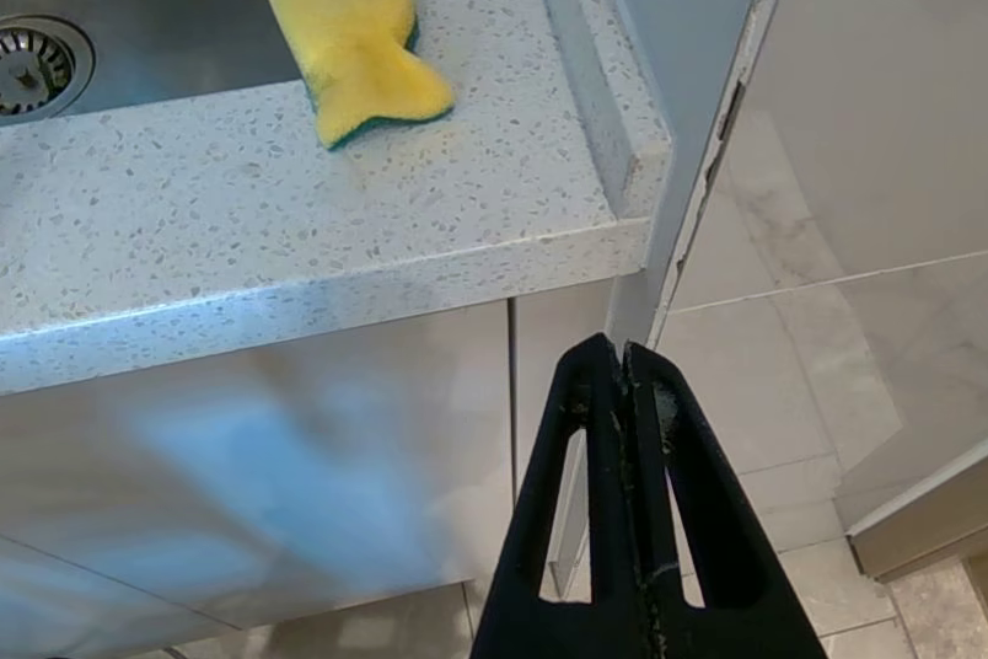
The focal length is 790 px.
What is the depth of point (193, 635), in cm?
92.6
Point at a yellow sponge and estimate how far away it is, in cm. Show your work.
Location: (354, 39)
Edges: (297, 64), (415, 23)
Apparent size = sqrt((415 - 297)^2 + (64 - 23)^2) = 125 px
Physical size ≈ 5.0 cm
Distance = focal length * physical size / apparent size = 790 * 5.0 / 125 = 31.6 cm
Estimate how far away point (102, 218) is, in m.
0.298
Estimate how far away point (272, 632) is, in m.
0.976
